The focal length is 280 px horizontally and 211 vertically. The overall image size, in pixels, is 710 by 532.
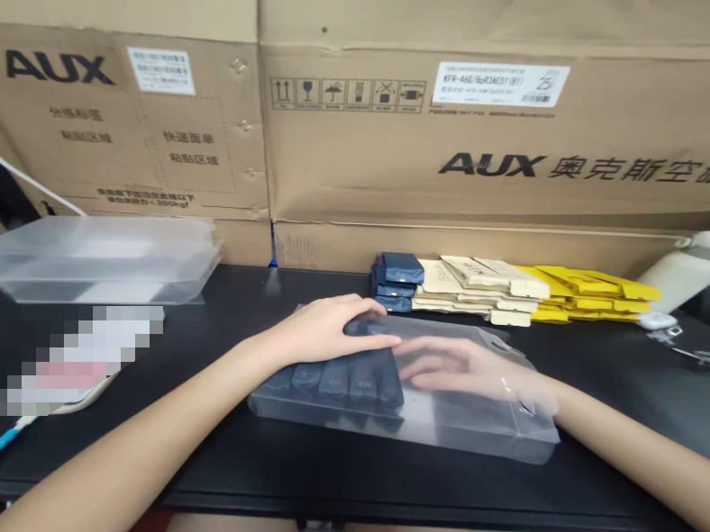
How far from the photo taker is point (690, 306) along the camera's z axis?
0.530m

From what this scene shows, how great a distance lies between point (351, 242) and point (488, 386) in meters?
0.325

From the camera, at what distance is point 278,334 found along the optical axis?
0.831 ft

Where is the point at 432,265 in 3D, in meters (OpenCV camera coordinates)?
(0.127, -0.001, 0.480)

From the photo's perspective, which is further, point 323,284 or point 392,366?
point 323,284

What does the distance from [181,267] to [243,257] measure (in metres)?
0.117

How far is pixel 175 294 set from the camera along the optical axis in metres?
0.388

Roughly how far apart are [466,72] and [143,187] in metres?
0.469

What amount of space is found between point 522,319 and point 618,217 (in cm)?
25.4

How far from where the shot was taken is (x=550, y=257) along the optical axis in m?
0.515

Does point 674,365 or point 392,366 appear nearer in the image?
point 392,366

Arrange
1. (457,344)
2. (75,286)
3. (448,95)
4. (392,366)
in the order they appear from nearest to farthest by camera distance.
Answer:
(392,366) → (457,344) → (448,95) → (75,286)

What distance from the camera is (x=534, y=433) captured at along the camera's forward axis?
226mm

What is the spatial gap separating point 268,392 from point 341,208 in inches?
13.16

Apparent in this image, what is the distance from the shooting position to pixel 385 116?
35.2 cm

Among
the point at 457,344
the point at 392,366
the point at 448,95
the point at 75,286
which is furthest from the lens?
the point at 75,286

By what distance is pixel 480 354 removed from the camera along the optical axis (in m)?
0.287

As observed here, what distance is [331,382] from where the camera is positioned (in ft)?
0.812

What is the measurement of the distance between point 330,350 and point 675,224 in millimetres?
579

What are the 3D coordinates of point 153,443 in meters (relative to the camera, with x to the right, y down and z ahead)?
(-0.134, 0.157, 0.179)

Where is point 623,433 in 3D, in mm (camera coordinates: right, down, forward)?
(210, 174, 236)

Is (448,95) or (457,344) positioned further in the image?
(448,95)

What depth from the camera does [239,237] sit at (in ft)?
1.557
